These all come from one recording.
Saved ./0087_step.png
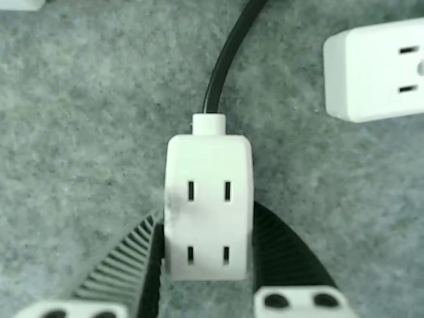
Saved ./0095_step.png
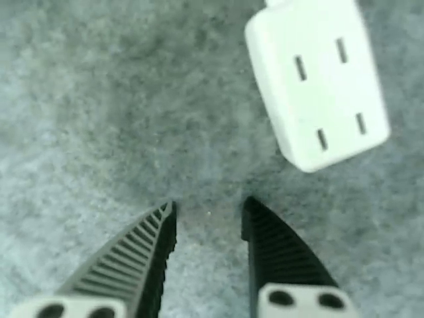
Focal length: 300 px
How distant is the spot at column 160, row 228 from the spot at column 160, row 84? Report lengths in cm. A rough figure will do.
5 centimetres

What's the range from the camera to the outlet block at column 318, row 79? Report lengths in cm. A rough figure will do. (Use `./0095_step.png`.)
9 centimetres

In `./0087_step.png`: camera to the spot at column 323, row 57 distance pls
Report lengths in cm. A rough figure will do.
12 centimetres

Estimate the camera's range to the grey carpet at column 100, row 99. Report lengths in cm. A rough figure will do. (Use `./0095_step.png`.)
11 centimetres

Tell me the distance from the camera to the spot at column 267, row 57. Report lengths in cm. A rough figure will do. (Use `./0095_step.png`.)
9 centimetres

